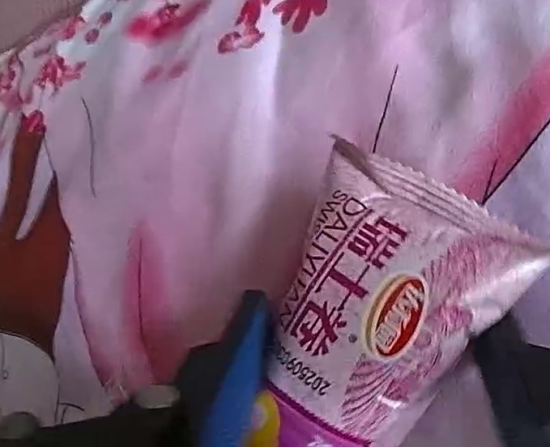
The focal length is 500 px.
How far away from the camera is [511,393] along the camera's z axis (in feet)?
0.27

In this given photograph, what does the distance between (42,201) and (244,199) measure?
106 millimetres

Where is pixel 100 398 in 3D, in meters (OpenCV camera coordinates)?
(-0.064, 0.063, 0.164)

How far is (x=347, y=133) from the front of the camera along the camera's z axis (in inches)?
5.43

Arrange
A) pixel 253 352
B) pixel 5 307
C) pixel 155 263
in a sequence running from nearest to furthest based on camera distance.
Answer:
pixel 253 352, pixel 155 263, pixel 5 307

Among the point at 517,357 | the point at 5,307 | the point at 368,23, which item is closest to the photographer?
the point at 517,357

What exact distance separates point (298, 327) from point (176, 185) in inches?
3.03

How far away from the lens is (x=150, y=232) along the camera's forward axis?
164 mm

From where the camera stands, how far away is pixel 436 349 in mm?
91

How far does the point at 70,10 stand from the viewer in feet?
0.86

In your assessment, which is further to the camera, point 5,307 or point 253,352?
point 5,307

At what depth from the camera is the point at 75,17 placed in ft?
0.77

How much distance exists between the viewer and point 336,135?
0.458 ft

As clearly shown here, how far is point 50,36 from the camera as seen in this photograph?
0.811 ft

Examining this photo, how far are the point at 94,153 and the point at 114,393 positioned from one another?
9.1cm

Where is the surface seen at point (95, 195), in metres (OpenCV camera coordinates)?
(-0.069, -0.009, 0.182)

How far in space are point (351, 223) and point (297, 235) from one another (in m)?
0.04

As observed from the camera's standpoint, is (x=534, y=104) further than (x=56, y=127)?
No

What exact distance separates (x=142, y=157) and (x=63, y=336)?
75 millimetres

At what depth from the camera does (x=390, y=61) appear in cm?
13.4

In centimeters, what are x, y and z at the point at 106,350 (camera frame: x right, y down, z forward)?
(-6.0, 4.5, 16.5)

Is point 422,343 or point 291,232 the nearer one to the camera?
point 422,343

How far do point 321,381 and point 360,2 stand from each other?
11.1 centimetres
